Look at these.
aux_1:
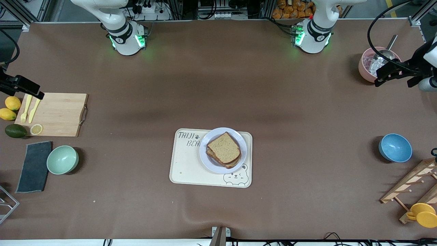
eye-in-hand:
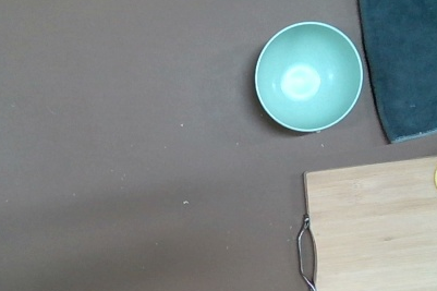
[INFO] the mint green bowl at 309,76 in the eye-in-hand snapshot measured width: 130 mm
